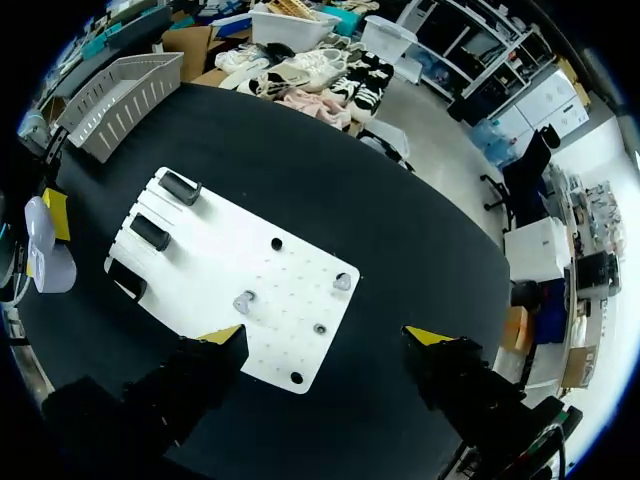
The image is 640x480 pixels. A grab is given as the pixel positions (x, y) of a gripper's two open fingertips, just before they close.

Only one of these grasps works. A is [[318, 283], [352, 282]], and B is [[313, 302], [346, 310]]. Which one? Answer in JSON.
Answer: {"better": "A", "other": "misses"}

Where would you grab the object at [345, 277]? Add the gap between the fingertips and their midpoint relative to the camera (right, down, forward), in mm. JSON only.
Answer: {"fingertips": [[331, 267], [340, 301]], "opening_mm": 38, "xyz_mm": [12, 36, 222]}

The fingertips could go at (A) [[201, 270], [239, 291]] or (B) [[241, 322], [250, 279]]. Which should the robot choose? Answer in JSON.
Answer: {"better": "B", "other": "finger_hits_object"}

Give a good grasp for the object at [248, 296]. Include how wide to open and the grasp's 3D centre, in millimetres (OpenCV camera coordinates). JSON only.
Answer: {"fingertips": [[229, 293], [263, 307]], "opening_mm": 37, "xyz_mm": [-77, 49, 194]}

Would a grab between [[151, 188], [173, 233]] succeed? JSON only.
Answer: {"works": false, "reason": "misses"}

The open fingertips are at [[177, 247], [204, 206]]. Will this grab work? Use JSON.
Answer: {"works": false, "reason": "finger_hits_object"}

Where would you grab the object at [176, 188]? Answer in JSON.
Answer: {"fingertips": [[173, 208], [193, 178]]}

